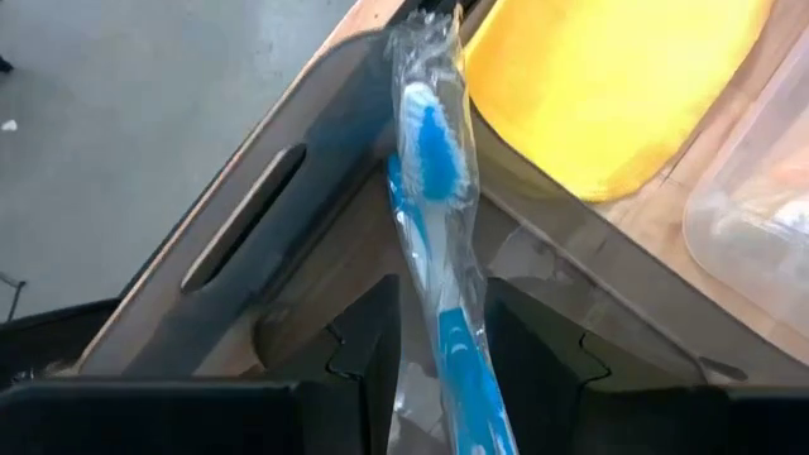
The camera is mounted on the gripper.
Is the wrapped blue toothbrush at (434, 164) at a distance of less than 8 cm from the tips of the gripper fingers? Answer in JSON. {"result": true}
